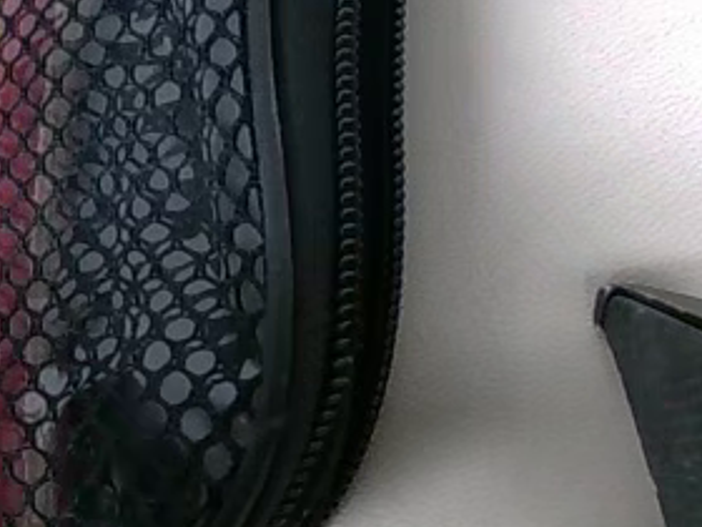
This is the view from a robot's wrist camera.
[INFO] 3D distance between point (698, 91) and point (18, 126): 80 mm
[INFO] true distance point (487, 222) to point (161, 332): 39 mm
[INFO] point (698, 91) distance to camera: 113 mm
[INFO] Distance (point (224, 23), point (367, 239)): 29 mm
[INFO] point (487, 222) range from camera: 117 mm
